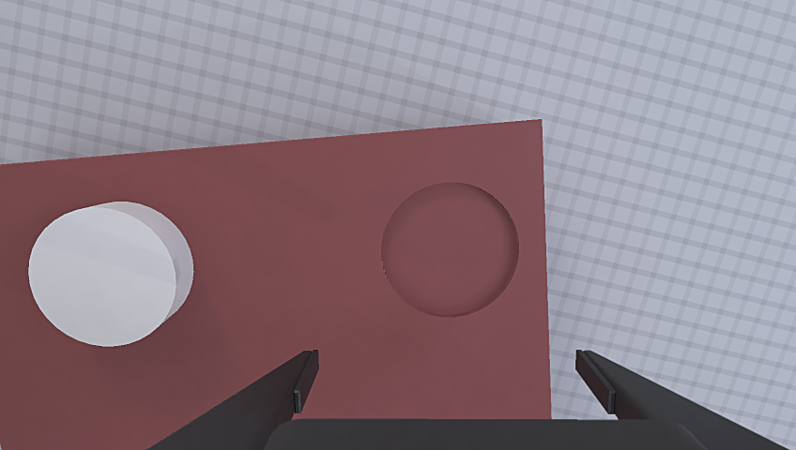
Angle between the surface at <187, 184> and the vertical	90 degrees
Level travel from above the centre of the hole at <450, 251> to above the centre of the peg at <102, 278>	119 mm
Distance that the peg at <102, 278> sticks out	16 mm
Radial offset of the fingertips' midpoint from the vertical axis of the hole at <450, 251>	25 mm
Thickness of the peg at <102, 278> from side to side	48 mm
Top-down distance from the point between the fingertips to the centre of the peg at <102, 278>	114 mm
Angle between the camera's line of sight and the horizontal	80 degrees
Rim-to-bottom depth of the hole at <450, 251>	3 mm
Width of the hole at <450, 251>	52 mm
